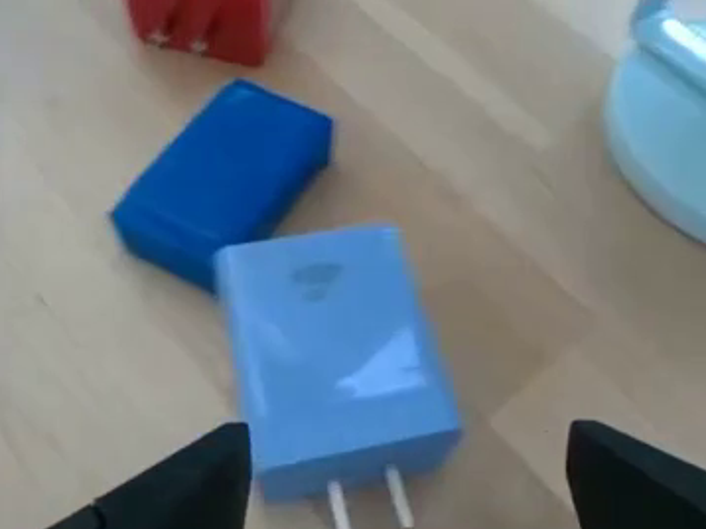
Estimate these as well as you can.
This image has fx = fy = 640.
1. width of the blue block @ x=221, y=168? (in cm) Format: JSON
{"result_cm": 3.7}
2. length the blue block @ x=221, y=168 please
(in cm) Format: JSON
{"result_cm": 6.3}
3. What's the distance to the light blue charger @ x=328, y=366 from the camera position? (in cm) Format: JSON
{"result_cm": 13.7}
